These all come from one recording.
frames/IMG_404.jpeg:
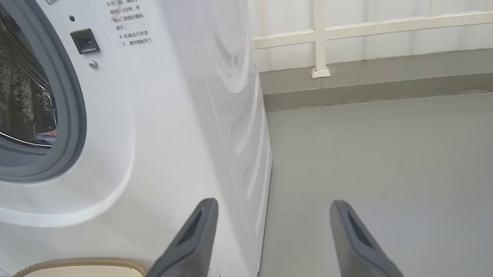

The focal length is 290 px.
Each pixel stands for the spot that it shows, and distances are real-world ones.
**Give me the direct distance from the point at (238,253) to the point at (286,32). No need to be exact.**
872 mm

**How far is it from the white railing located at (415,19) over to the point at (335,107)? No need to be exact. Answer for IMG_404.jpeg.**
384 mm

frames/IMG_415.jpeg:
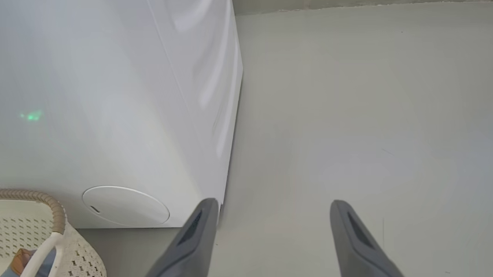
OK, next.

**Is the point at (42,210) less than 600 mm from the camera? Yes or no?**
Yes

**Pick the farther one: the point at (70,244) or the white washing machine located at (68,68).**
The point at (70,244)

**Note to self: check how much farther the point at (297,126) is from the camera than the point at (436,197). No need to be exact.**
149 mm

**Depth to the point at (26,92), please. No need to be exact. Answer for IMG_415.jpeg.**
238 mm

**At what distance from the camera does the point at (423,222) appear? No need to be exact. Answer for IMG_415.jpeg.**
367 mm

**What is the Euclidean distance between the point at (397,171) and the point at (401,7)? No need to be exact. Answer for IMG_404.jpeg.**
615 mm

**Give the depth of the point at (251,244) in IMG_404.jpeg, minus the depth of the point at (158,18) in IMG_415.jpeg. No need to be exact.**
238 mm

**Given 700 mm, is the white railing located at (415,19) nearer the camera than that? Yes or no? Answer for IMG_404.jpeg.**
No

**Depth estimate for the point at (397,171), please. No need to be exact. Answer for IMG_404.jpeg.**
685 mm

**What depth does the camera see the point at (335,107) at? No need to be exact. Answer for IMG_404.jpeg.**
1026 mm

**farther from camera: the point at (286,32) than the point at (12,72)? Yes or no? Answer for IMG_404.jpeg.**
Yes

